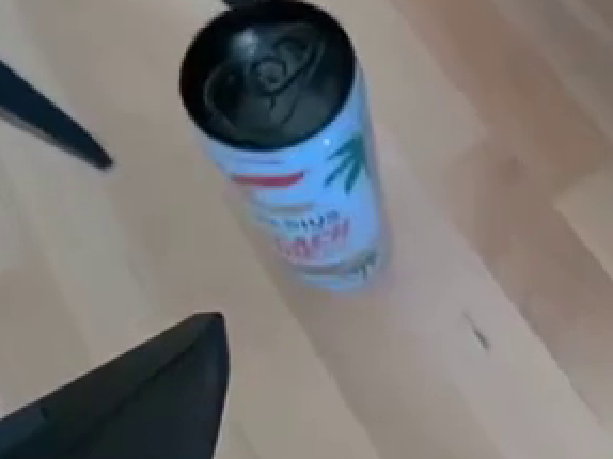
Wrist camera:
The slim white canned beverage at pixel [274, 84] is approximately 4.7 cm in width.
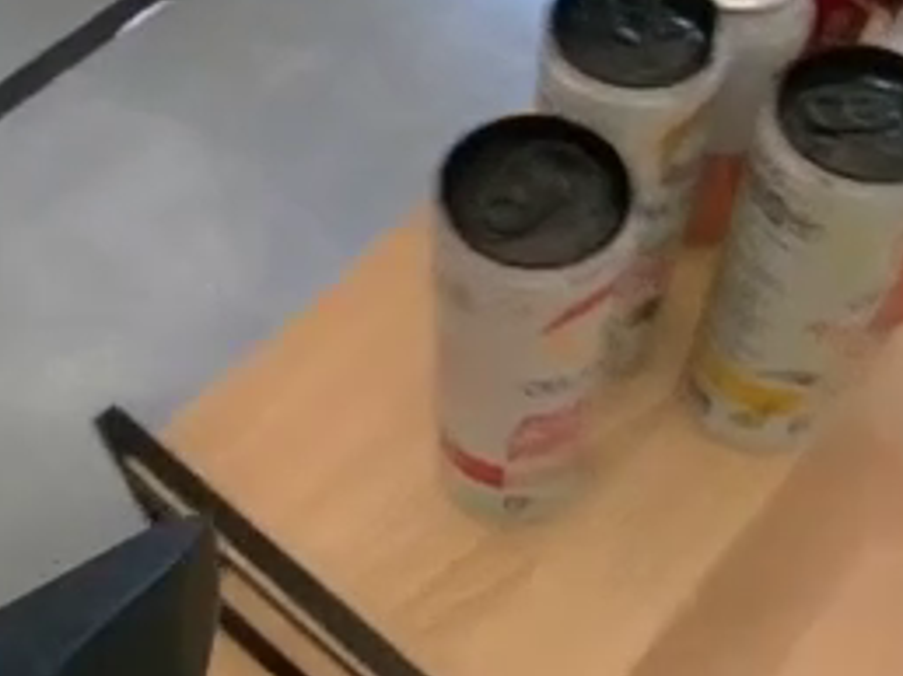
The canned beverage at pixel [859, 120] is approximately 5.3 cm in width.
